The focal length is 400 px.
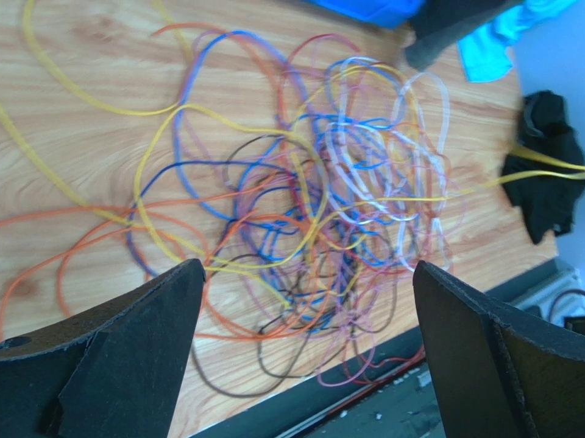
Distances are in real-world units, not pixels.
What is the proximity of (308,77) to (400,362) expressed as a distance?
0.295 metres

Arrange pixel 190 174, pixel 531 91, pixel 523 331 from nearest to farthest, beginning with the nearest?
pixel 523 331 < pixel 190 174 < pixel 531 91

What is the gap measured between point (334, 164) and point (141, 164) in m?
0.158

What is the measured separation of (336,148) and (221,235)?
148 mm

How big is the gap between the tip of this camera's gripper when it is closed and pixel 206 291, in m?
0.146

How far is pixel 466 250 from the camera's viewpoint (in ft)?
1.616

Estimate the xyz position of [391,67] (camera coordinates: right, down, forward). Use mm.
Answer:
(115, -175, 454)

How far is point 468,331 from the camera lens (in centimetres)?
9.6

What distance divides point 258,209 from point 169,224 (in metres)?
0.072

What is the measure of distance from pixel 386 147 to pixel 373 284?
0.497 ft

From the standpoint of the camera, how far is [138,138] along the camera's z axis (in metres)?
0.270

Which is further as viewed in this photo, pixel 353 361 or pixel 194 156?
pixel 353 361

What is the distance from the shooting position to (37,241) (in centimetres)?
22.6

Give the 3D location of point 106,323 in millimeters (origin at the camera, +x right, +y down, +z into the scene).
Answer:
(-40, 23, 87)

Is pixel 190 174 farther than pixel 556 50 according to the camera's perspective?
No

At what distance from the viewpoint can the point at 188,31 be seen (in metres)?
0.305

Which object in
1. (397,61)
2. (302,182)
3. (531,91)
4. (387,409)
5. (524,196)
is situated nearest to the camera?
(302,182)

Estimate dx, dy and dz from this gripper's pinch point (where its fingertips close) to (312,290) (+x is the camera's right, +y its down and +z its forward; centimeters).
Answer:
(1.1, 4.0, 18.2)

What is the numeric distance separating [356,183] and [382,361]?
0.575 feet

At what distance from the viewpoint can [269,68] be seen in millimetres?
347

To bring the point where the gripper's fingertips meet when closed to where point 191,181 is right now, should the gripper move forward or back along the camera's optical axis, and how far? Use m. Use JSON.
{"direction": "forward", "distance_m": 0.137}

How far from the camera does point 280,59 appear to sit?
0.356 metres

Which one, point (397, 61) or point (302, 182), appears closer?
point (302, 182)

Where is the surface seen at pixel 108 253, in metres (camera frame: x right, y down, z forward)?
(-0.113, 0.021, 0.246)

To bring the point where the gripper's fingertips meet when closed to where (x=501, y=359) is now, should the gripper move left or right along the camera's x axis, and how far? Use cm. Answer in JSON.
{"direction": "right", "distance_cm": 3.8}

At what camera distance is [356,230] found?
35.8cm

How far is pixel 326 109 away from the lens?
15.00 inches
